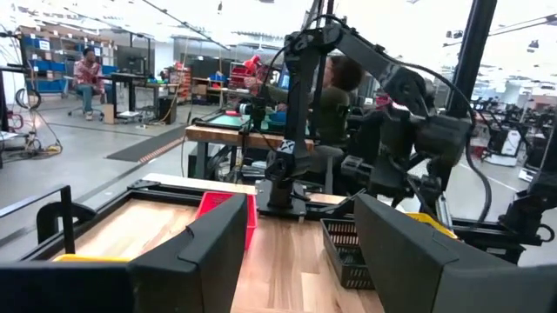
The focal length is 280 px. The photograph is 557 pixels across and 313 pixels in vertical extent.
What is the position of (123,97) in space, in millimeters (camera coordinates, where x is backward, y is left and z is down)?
(-5083, 2855, -1111)

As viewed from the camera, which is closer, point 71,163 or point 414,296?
point 414,296

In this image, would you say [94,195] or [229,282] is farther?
[94,195]

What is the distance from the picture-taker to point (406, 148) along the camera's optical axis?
0.533 meters

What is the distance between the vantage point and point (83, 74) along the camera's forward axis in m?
4.586

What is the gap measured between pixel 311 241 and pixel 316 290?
15.0 centimetres

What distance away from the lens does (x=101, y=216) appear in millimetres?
577

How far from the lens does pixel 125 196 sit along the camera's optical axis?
67.4 cm

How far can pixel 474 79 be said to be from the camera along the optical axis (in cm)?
58.4

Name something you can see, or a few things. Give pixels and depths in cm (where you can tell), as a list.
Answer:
- black basket [347,253]: 56.1 cm
- red basket [211,201]

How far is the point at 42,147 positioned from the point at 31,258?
3788 millimetres

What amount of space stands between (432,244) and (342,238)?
21.87 inches

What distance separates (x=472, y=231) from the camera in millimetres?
683

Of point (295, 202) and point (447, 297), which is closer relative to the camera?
point (447, 297)

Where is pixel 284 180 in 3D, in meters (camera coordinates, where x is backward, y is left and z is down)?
(-0.680, -0.009, 0.052)

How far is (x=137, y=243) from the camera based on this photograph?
1.709ft

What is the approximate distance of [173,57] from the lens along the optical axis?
4.986 m
